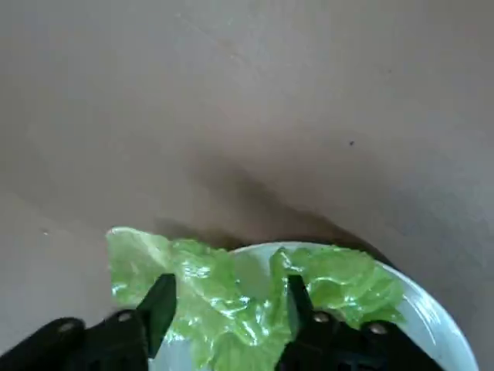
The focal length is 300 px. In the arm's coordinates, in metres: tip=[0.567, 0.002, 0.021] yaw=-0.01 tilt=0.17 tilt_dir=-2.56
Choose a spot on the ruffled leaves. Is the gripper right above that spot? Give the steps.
Ruffled leaves: pixel (231, 287)
Where the gripper would land: (232, 287)
Gap right in the image ≈ 0.000 m
Gap up in the image ≈ 0.003 m
Image right, in the arm's axes = (cos(yaw), sin(yaw)) = (cos(-0.01), sin(-0.01)) = (1.000, -0.010)
Image up, in the arm's axes = (-sin(yaw), cos(yaw)) = (0.010, 1.000)
Move = gap right * image right + gap up * image up = 0.000 * (1.000, -0.010) + 0.003 * (0.010, 1.000) = (0.000, 0.003) m
New position = tip + move = (0.567, 0.002) + (0.000, 0.003) = (0.567, 0.005) m
Length of the move = sqrt(0.000^2 + 0.003^2) = 0.003 m
Lined up (within 0.02 m)? 0.003 < 0.02, so yes
